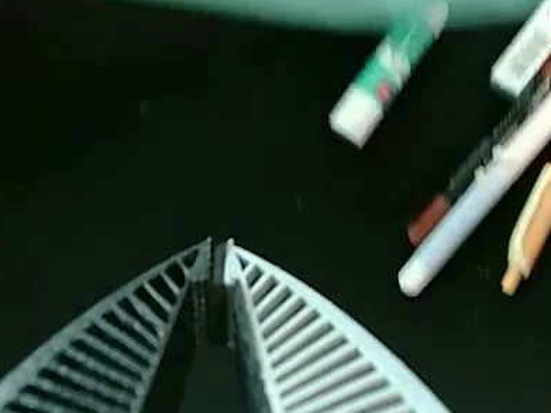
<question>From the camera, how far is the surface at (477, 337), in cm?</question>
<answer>Around 29.2 centimetres.</answer>
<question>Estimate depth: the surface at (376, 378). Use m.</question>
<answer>The depth is 0.097 metres.</answer>
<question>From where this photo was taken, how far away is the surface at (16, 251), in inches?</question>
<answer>It's roughly 14.6 inches from the lens.</answer>
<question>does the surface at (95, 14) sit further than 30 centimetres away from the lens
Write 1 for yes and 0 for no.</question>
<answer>1</answer>
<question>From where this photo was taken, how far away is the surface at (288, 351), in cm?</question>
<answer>Maybe 10.5 centimetres.</answer>
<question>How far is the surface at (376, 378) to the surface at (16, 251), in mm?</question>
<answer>Close to 320 millimetres.</answer>
